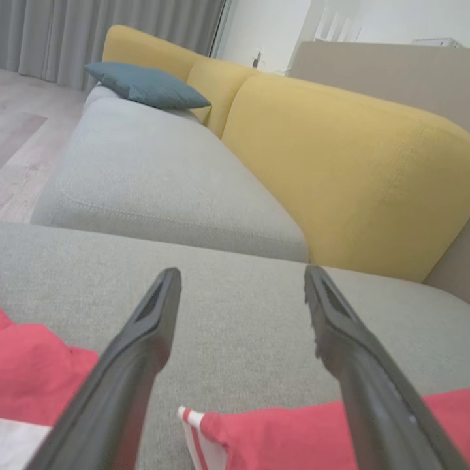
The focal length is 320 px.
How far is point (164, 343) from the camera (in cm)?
8.3
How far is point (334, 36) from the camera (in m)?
1.646
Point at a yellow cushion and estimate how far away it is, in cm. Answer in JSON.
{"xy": [372, 168], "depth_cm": 67.0}
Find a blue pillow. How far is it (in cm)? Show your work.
Position in the image: (145, 85)
Edges: (85, 68), (210, 103)
Span in pixels = √((210 - 85)² + (103 - 68)²) = 130 px
True span ≈ 64.6 cm
Distance from the camera = focal length × true span / span in pixels = 320 × 64.6 / 130 = 159.0 cm
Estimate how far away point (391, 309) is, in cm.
46.9
